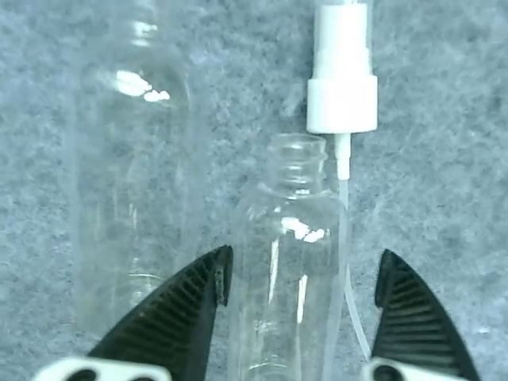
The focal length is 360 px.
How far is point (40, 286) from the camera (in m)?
0.161
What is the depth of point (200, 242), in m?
0.148
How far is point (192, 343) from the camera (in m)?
0.087
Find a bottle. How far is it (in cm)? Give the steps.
Position in the image: (136, 190)
Edge pixels: (72, 169), (199, 167)
Span in the image = sqrt((199 - 72)^2 + (169 - 167)^2) = 127 px
Actual span: about 5.1 cm
Depth = focal length * actual span / span in the image = 360 * 5.1 / 127 = 14.5 cm
